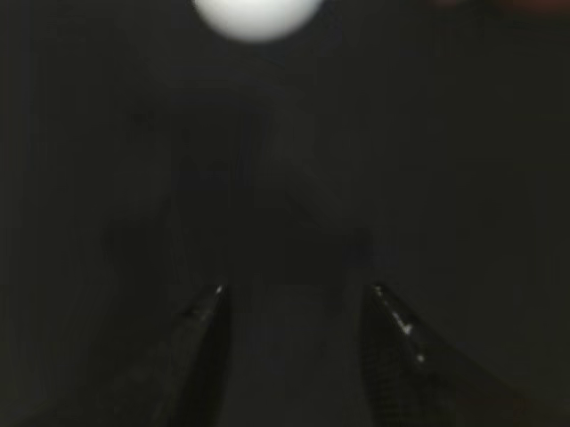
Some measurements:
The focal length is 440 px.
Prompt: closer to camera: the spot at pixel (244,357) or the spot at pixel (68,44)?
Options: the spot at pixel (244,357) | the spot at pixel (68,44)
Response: the spot at pixel (244,357)

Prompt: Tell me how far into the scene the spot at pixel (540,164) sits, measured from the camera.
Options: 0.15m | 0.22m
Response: 0.22m

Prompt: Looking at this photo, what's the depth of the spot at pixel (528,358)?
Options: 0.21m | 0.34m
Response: 0.21m

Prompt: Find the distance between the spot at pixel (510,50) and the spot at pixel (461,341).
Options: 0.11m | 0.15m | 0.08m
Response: 0.15m

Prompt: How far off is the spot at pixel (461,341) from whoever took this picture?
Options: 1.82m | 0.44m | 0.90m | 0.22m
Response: 0.22m

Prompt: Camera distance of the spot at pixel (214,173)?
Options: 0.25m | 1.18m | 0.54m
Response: 0.25m

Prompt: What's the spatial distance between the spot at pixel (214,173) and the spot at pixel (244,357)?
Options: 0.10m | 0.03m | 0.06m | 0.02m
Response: 0.10m

